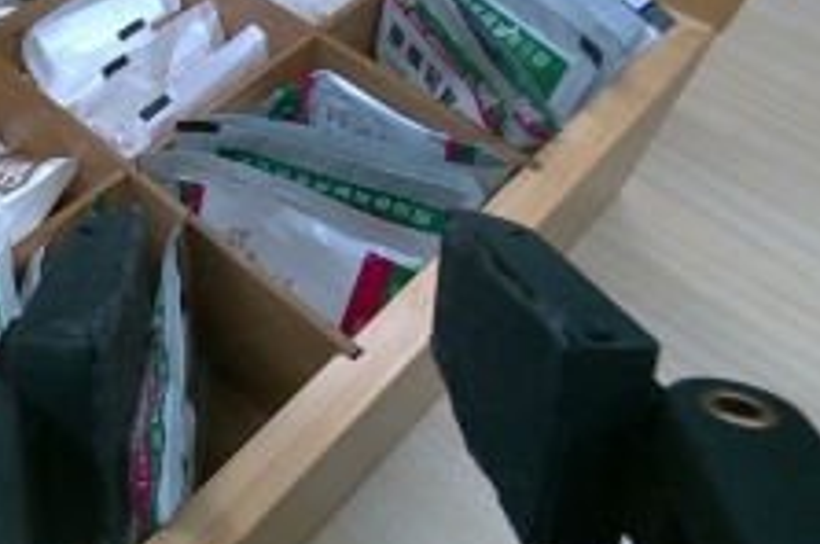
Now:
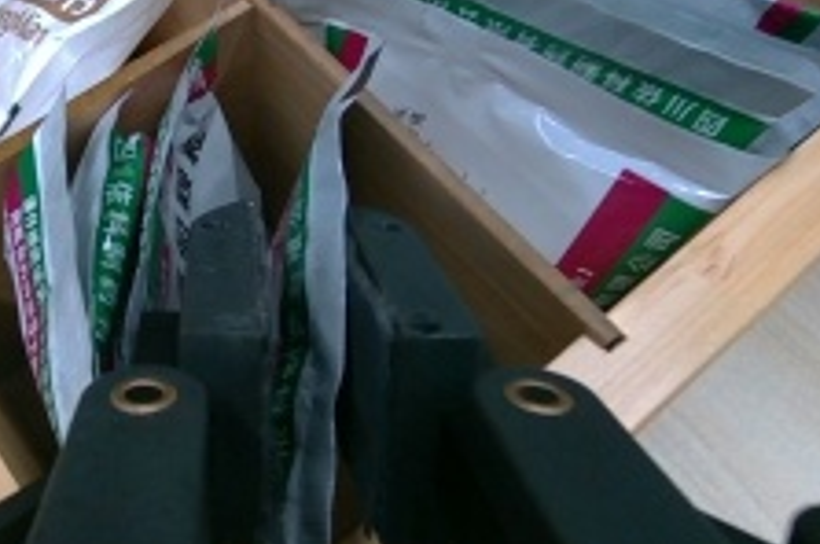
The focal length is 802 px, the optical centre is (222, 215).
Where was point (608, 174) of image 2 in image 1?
[360, 256]
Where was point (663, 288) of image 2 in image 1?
[387, 319]
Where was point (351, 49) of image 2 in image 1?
[194, 194]
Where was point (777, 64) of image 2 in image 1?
[448, 178]
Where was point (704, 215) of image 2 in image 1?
[412, 273]
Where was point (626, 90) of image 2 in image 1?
[369, 201]
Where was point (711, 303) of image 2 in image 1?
[413, 324]
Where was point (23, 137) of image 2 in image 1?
out of view
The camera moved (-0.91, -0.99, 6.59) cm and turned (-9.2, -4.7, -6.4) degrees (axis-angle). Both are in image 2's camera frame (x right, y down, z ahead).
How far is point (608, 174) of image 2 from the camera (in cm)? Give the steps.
Same point in image 1: (360, 256)
Lens distortion: small
With the camera's turn undone = (360, 256) rotated by (9.2, 4.7, 6.4) degrees = (431, 146)
Shift in x = 431 - 608 = -177 px
Pixels from centre = 431 - 222 = 209 px
Depth = (focal length * move right - pixels from centre * move ahead) / shift = (802 * (-0.91) - 209 * 6.59) / (-177) = (-729.82 - 1377.31) / (-177) = -2107.13 / (-177) = 11.9 cm
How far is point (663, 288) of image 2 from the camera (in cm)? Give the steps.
Same point in image 1: (387, 319)
Lens distortion: small
With the camera's turn undone = (387, 319) rotated by (9.2, 4.7, 6.4) degrees = (449, 212)
Shift in x = 449 - 663 = -214 px
Pixels from centre = 449 - 222 = 227 px
Depth = (focal length * move right - pixels from centre * move ahead) / shift = (802 * (-0.91) - 227 * 6.59) / (-214) = (-729.82 - 1495.93) / (-214) = -2225.75 / (-214) = 10.4 cm
